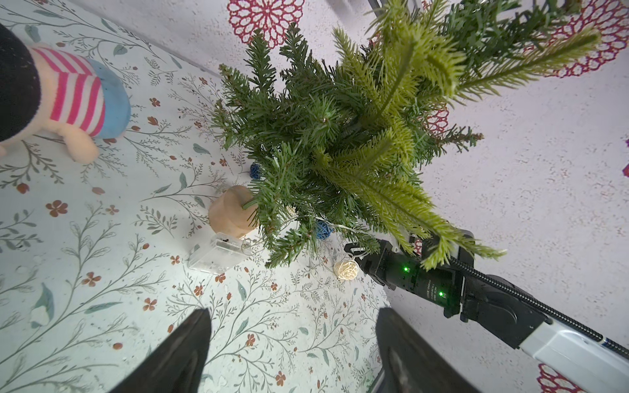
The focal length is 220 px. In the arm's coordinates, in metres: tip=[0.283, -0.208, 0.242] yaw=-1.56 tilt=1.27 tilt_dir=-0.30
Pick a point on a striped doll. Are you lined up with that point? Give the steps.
Striped doll: at (62, 94)
Where the gripper would land, going straight down: (136, 355)
Error right in the image ≈ -0.163 m
Error up in the image ≈ 0.193 m
Image right, in the arm's axes = (cos(yaw), sin(yaw)) = (cos(-1.56), sin(-1.56)) = (0.011, -1.000)
Image up, in the arm's axes = (-sin(yaw), cos(yaw)) = (1.000, 0.011)
Move = error right × image right + error up × image up = -0.163 × (0.011, -1.000) + 0.193 × (1.000, 0.011) = (0.191, 0.165) m
Target = tip + move = (0.283, -0.208) + (0.191, 0.165) = (0.474, -0.043) m
Length of the move = √(0.191² + 0.165²) = 0.252 m
Lined up (within 0.02 m)? 0.252 ≥ 0.02, so no
